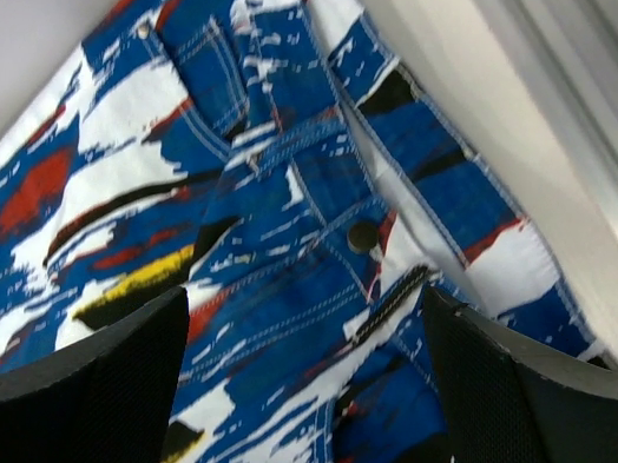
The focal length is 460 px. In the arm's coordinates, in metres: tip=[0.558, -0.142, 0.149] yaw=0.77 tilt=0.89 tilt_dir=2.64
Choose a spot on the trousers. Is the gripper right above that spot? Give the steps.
Trousers: at (234, 144)
Spot straight below the gripper: (374, 264)
Gap right in the picture ≈ -0.084 m
Gap up in the picture ≈ 0.070 m
Picture right, in the arm's axes = (cos(yaw), sin(yaw)) = (cos(0.77), sin(0.77)) = (0.718, 0.696)
Picture up, in the arm's axes = (-sin(yaw), cos(yaw)) = (-0.696, 0.718)
Move = gap right × picture right + gap up × picture up = -0.084 × (0.718, 0.696) + 0.070 × (-0.696, 0.718) = (-0.109, -0.008) m
Target = tip + move = (0.558, -0.142) + (-0.109, -0.008) = (0.449, -0.150) m
Length of the move = √((-0.109)² + (-0.008)²) = 0.109 m
Lined up (within 0.02 m)? 0.109 ≥ 0.02, so no
